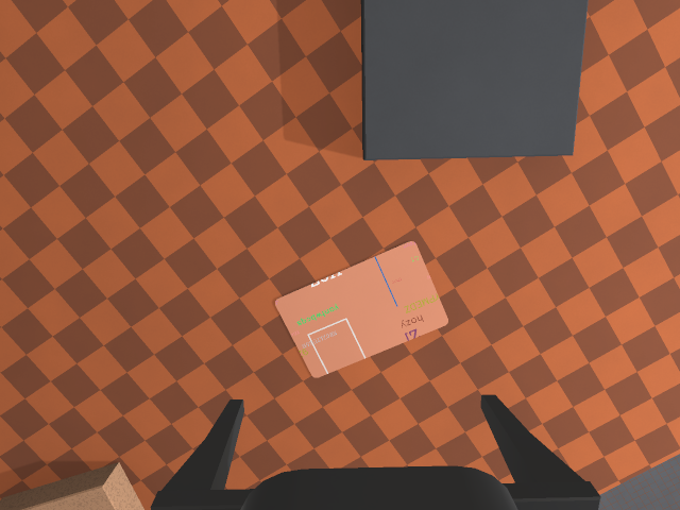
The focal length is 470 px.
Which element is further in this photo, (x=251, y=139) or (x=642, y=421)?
(x=642, y=421)

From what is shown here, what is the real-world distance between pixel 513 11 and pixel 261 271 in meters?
0.177

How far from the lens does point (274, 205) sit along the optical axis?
0.250m

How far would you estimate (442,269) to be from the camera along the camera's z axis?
0.258 m

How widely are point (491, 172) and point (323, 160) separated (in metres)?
0.089

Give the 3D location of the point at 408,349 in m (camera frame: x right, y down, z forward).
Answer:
(0.040, 0.055, 0.270)

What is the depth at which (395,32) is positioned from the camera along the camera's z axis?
210mm

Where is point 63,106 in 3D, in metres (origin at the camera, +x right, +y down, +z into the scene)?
(-0.142, -0.076, 0.238)

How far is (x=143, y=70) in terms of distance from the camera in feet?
0.766

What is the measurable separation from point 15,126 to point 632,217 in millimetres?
329

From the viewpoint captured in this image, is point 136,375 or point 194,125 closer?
point 194,125

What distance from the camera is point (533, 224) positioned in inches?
9.91

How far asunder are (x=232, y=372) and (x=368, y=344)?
82 mm

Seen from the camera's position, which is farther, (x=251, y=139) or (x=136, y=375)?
(x=136, y=375)

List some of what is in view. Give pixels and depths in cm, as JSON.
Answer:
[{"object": "box", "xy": [471, 78], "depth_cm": 21.5}, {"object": "card", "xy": [362, 309], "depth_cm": 26.4}]

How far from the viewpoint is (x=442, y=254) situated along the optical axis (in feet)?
0.841

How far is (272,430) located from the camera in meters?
0.284

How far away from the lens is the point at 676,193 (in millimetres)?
247
